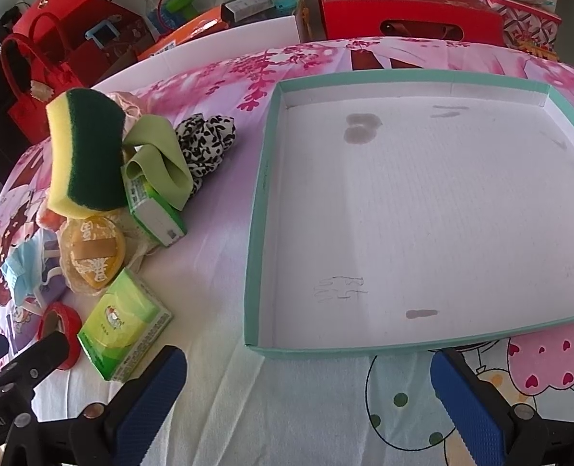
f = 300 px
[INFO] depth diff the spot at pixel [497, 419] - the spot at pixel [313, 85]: -7.8 in.
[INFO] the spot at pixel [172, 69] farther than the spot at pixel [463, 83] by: 7.9 in.
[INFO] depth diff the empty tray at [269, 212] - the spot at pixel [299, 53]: -5.9 in.
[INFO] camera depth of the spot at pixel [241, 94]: 12.1 in.
